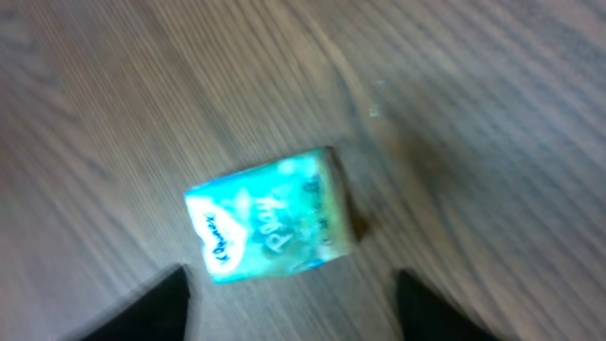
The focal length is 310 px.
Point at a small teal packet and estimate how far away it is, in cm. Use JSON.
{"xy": [268, 213], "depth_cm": 13.8}
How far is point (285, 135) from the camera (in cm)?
16.4
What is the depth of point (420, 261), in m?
0.147
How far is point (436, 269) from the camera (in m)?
0.145
